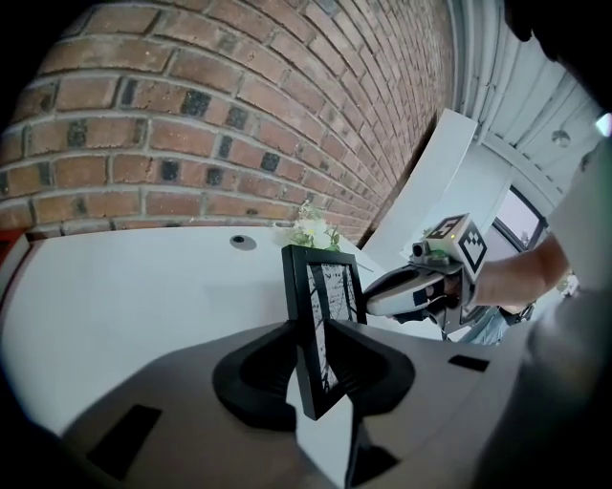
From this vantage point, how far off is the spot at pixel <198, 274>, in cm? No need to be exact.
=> ~19 cm
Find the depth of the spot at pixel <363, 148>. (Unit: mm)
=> ~462 mm
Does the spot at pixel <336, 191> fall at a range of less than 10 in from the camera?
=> No
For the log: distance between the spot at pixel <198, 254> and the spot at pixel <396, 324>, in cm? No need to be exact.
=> ~45 cm
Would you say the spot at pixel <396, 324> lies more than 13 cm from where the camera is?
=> Yes
